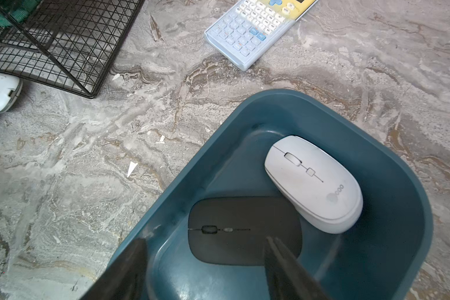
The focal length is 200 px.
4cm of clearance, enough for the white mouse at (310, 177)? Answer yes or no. No
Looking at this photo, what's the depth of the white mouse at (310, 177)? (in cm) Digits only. 19.2
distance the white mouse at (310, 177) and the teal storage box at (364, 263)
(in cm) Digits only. 7.5
